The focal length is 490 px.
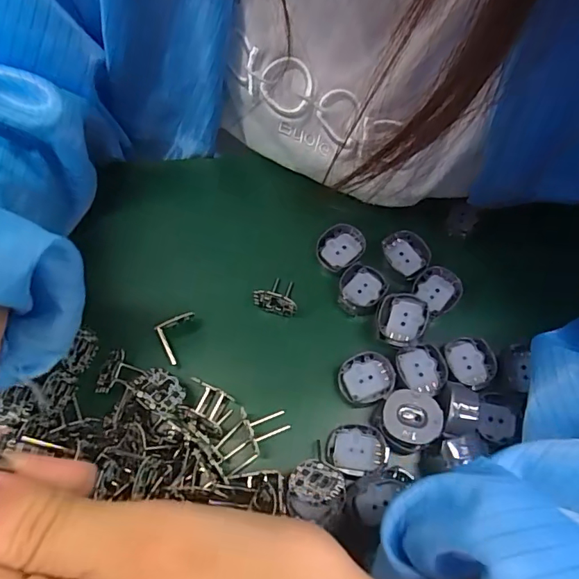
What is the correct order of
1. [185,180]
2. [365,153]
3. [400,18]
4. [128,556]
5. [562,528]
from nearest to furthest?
[128,556], [562,528], [400,18], [365,153], [185,180]

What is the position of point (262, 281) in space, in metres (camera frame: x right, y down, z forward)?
(-0.018, -0.005, 0.327)

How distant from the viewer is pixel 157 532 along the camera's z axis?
0.338 ft

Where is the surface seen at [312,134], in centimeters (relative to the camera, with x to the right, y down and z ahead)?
(1.2, -8.1, 25.7)

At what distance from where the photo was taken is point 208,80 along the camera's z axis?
0.255 m

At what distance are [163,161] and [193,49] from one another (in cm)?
10.0

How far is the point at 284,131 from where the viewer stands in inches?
10.37

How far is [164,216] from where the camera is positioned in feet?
1.101

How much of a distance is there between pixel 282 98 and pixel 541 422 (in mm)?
196

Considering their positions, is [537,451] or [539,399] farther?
[539,399]

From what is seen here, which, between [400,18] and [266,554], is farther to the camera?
[400,18]

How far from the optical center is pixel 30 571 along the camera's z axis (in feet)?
0.348

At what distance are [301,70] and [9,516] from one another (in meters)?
0.212

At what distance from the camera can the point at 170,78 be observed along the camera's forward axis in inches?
10.62

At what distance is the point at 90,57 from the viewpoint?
0.256 metres

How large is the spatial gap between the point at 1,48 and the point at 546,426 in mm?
309

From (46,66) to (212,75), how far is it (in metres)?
0.085

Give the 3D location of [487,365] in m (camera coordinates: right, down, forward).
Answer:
(0.104, 0.040, 0.251)

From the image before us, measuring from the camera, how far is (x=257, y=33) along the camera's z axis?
8.99 inches

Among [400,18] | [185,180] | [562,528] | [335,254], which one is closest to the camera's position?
[562,528]

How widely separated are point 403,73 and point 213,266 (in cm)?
18.8

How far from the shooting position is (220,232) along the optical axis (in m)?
0.337

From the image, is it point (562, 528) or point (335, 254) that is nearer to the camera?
point (562, 528)
